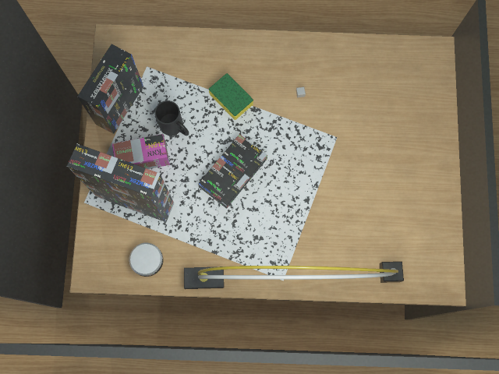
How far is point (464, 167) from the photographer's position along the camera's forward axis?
1748 mm

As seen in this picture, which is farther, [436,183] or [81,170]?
[436,183]

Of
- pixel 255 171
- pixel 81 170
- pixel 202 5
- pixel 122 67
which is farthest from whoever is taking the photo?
pixel 202 5

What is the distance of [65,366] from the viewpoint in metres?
2.279

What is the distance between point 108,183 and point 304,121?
1.984 ft

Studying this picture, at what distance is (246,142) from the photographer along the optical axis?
5.746 feet

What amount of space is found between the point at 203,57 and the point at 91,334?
108.2 cm

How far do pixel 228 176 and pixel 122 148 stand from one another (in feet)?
0.935

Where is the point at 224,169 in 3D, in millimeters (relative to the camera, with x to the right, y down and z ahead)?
(-65, -46, 1733)

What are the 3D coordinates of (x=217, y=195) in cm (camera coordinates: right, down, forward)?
(-8.3, 2.3, 171.6)

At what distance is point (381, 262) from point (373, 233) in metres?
0.088

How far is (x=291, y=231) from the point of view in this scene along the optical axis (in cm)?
173.6

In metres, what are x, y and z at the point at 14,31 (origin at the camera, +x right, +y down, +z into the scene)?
(-0.633, -0.419, 1.767)

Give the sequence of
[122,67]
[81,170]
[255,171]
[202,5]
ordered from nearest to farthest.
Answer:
[81,170] → [122,67] → [255,171] → [202,5]

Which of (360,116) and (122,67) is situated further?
(360,116)

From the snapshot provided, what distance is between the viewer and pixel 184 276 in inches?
65.92

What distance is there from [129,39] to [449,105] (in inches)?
36.21

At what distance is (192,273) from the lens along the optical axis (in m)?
1.676

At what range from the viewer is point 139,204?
160.0cm

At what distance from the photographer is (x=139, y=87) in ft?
5.909

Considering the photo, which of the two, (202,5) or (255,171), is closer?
(255,171)

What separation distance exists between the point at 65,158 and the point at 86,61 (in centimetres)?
45.9

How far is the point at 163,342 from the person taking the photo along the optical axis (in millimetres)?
2302
